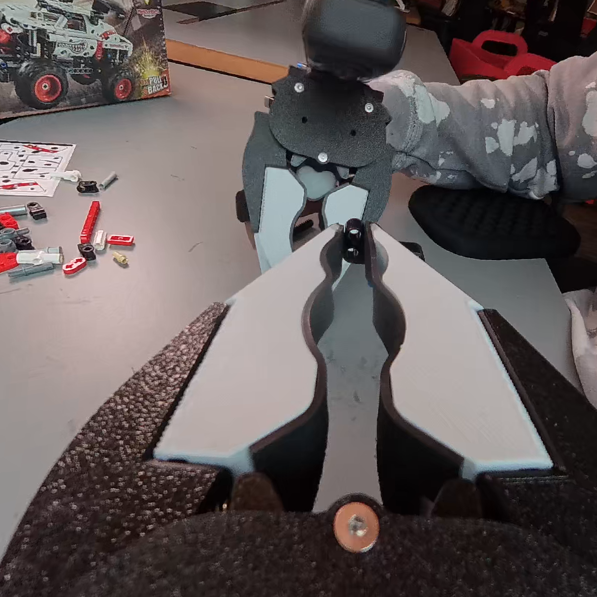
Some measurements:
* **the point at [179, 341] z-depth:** 9.1 centimeters.
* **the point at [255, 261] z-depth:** 32.5 centimeters.
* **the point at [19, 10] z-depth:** 41.0 centimeters.
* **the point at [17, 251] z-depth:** 30.6 centimeters.
